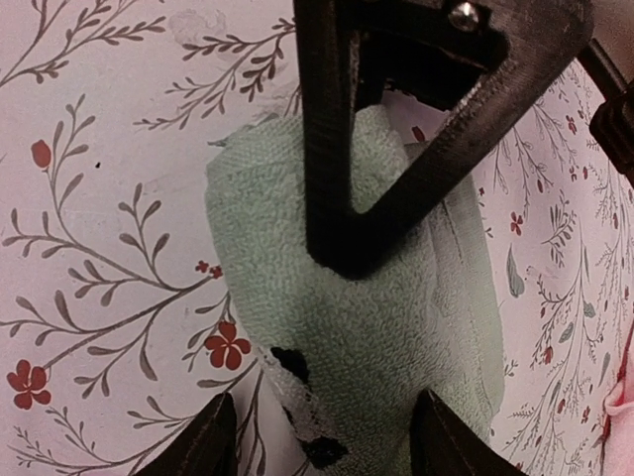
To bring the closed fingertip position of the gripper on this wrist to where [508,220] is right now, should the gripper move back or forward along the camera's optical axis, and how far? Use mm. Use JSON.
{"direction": "forward", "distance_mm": 64}

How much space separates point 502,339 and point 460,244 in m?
0.063

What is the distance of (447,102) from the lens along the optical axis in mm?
101

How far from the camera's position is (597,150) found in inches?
8.67

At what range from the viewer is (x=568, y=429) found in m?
0.177

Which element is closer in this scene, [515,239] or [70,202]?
[70,202]

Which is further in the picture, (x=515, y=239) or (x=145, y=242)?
(x=515, y=239)

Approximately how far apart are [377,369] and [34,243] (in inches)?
4.47

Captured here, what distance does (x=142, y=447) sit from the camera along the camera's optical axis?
3.47 inches

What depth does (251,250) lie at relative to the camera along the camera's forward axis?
0.088m

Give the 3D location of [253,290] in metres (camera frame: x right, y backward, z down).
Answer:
(-0.018, -0.089, 0.015)

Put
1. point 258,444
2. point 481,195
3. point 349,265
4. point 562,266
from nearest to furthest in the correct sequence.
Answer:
point 349,265 < point 258,444 < point 481,195 < point 562,266

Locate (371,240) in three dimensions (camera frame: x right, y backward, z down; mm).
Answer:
(12, -77, 1)

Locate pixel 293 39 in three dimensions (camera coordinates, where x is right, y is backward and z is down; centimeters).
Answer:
(-1.0, -12.2, -8.0)

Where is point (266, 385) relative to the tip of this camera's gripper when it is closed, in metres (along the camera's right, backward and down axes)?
(-0.019, -0.013, -0.001)

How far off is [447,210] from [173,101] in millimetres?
112

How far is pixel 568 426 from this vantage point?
17.7 centimetres

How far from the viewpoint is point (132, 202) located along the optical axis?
0.315 feet

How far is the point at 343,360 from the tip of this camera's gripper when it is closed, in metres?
0.020

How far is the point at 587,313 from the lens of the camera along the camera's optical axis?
18.9 cm

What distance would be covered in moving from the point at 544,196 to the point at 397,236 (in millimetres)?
158

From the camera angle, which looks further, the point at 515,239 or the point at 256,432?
the point at 515,239

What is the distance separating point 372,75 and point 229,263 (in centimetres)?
7.6

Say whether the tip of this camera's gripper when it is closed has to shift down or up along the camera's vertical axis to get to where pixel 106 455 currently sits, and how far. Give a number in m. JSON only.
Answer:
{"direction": "down", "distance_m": 0.023}

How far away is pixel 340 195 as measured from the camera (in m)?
0.076

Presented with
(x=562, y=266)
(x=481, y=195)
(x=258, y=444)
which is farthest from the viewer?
(x=562, y=266)

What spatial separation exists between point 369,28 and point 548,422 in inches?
9.64
